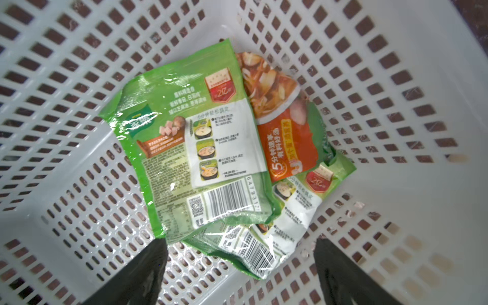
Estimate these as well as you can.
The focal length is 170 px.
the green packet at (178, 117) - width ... 12.1 cm
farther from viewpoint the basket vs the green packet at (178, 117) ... the green packet
